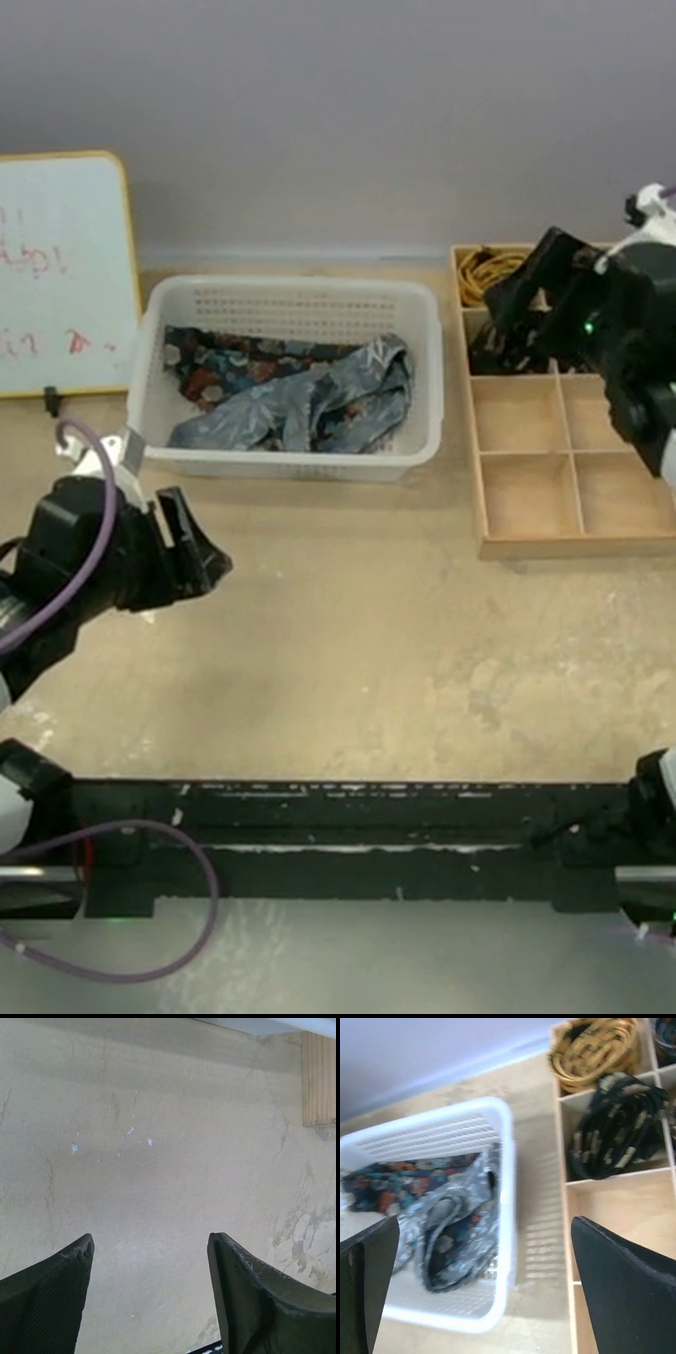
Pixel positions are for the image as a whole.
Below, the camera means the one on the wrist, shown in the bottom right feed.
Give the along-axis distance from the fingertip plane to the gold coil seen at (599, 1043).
11.1 in.

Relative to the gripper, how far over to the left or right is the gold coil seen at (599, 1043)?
5.3 in right.

